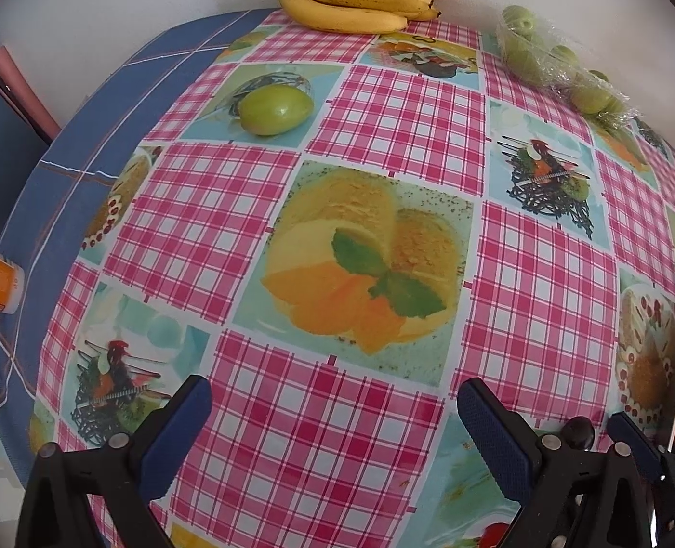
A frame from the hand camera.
how far away is the spot at [399, 177] from the camera in this shot
A: 4.2 cm
B: 8.5 cm
C: 17.5 cm
C
Need depth of the spot at [172, 271] from the camera.
A: 3.8 cm
B: 7.9 cm
C: 16.2 cm
D: 1.9 cm
C
So how far away from us is the spot at [480, 480] in this picture?
A: 34.7 cm
B: 16.2 cm
C: 11.1 cm
D: 23.8 cm
C
